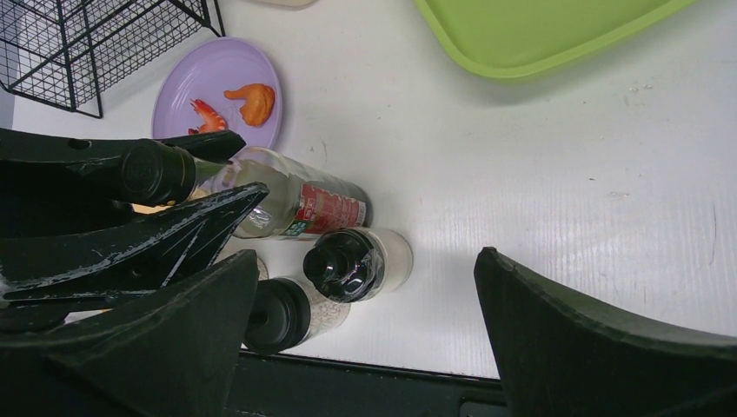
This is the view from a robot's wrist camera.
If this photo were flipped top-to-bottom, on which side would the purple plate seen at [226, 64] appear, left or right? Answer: left
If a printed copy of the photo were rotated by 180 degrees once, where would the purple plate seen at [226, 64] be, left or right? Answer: right
